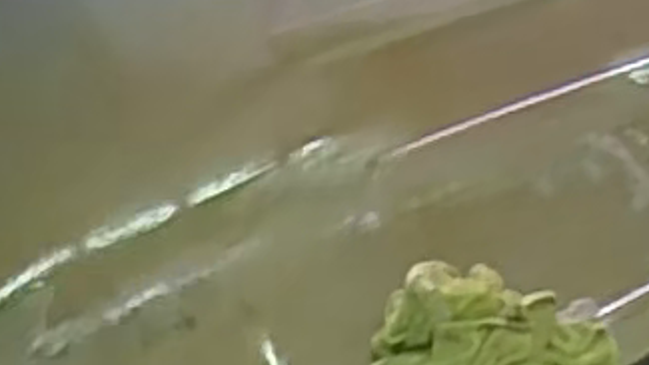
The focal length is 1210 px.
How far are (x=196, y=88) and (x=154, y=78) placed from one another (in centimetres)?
3.2

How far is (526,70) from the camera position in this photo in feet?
2.802

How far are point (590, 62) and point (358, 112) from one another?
0.174 m

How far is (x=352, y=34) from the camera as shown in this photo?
0.883 meters

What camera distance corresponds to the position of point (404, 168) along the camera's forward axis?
2.553 feet

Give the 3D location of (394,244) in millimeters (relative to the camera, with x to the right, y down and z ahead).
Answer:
(43, 38, 740)

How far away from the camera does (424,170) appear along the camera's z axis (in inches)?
30.52

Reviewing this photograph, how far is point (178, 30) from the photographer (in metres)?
0.894

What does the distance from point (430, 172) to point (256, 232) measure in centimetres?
11.8

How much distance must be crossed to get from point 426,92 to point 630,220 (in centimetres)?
17.2

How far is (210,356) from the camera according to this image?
69.8cm

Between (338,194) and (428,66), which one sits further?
(428,66)

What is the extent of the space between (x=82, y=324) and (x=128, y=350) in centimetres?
3.4

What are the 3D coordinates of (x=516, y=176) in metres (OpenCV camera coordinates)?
(0.124, -0.004, 0.777)

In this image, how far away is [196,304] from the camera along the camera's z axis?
0.716 m

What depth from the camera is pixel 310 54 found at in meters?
0.871

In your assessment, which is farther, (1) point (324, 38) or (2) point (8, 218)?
(1) point (324, 38)

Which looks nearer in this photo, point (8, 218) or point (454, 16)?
point (8, 218)

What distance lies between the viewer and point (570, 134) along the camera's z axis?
0.799 m

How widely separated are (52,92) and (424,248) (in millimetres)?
297

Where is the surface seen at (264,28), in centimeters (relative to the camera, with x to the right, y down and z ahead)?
(-4.3, -11.2, 88.7)
